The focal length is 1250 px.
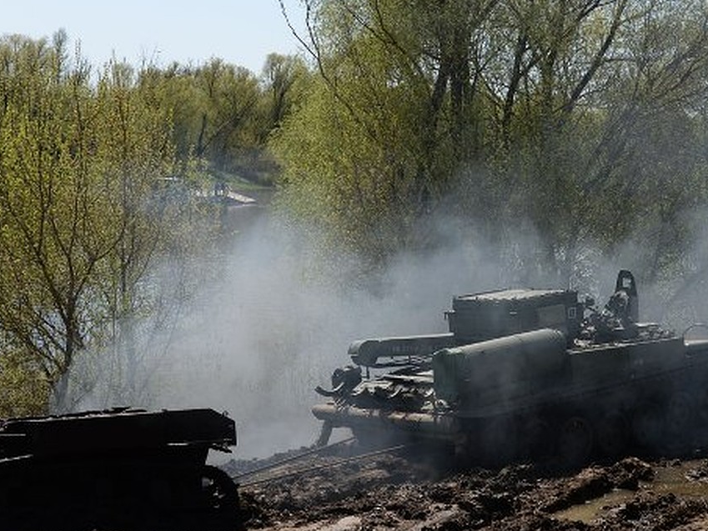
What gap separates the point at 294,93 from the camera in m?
33.2

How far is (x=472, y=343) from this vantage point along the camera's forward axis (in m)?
16.2

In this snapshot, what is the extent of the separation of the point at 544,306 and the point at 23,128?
929cm

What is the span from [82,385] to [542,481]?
10.1m

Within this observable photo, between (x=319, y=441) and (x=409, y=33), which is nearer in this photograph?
(x=319, y=441)

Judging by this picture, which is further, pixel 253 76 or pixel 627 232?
pixel 253 76

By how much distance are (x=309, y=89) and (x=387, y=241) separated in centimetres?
422

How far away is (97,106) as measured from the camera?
2139 cm

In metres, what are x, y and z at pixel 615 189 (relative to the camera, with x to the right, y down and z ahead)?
(5.66, -1.64, 27.09)

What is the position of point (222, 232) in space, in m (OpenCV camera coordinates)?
(-2.63, -0.65, 25.14)

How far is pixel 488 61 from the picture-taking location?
25800mm

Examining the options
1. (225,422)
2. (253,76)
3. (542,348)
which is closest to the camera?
(225,422)

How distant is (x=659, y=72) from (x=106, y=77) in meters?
12.2

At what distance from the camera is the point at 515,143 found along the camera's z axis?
2616 cm

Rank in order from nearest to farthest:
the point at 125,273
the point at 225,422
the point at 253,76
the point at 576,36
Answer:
the point at 225,422 → the point at 125,273 → the point at 576,36 → the point at 253,76

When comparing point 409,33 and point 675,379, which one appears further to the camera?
point 409,33

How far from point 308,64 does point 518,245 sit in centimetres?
592

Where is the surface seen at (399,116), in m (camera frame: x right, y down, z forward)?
(0.92, -3.04, 25.62)

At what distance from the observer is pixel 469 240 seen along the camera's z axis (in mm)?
26056

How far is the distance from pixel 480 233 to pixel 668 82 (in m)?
5.37

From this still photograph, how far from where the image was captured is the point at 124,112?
21605 mm

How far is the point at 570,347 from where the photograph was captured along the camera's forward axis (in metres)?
16.0

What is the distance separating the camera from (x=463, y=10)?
25.1 metres
